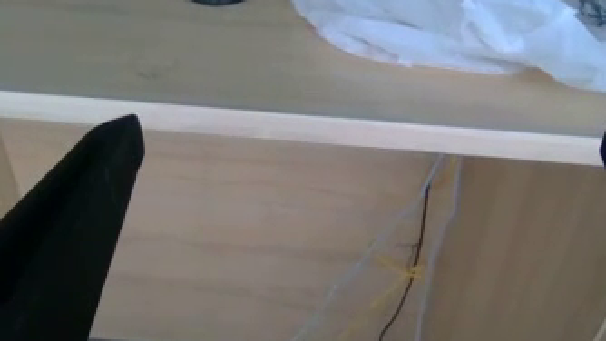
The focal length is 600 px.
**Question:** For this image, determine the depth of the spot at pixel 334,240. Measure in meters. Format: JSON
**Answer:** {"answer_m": 1.07}

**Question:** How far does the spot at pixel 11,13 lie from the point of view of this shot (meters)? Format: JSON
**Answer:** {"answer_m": 0.42}

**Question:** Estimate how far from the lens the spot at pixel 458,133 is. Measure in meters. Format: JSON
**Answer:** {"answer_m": 0.33}

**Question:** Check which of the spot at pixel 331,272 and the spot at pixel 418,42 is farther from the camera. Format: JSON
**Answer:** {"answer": "spot at pixel 331,272"}

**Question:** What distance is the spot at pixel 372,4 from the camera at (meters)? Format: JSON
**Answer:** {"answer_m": 0.39}

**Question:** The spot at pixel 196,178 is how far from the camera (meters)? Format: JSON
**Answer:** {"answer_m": 1.01}

